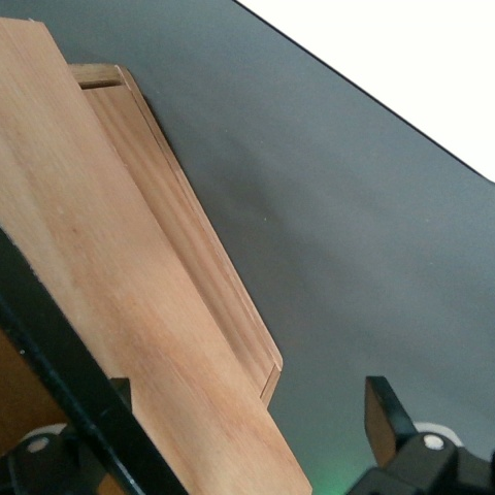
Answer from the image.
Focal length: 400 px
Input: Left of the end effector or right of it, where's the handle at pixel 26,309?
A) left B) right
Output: A) left
